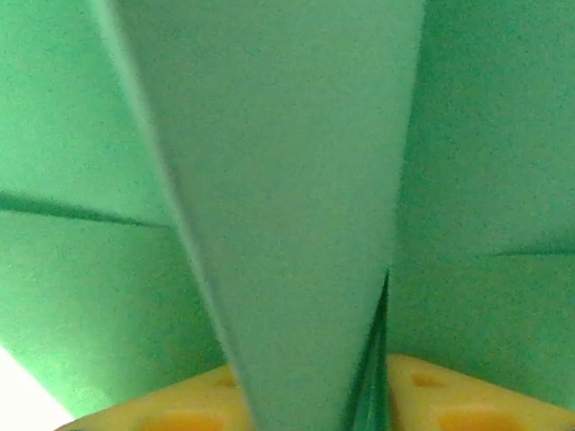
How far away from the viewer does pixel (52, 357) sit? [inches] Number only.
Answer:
3.7
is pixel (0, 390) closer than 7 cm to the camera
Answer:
Nope.
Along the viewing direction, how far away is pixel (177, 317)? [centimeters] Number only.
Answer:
8.4
